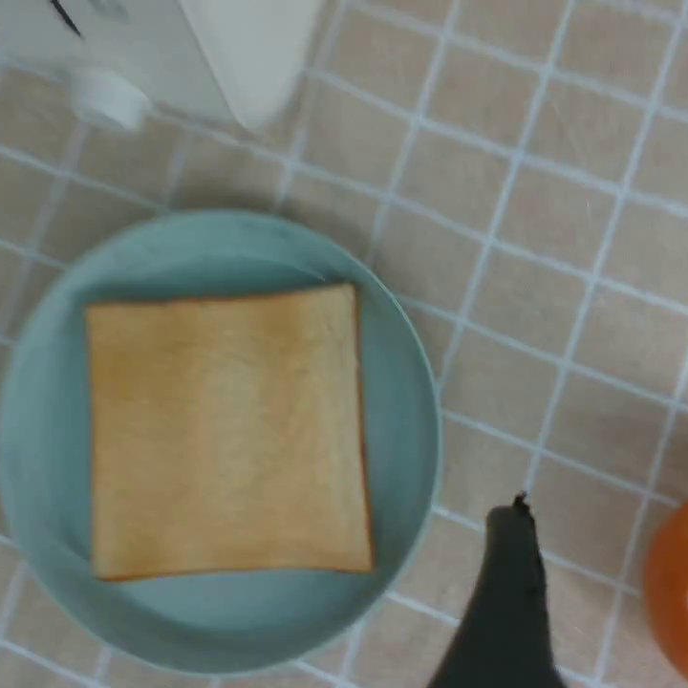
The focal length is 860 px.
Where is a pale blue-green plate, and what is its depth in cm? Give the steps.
Pixel: (230, 622)
Edge pixels: (58, 600), (378, 280)
Apparent size = sqrt((378 - 58)^2 + (600 - 280)^2) = 453 px
Physical size ≈ 18.6 cm
Depth = focal length * physical size / apparent size = 860 * 18.6 / 453 = 35.3 cm
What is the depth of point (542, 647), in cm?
8.3
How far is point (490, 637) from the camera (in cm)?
8.6
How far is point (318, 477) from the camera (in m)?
0.352
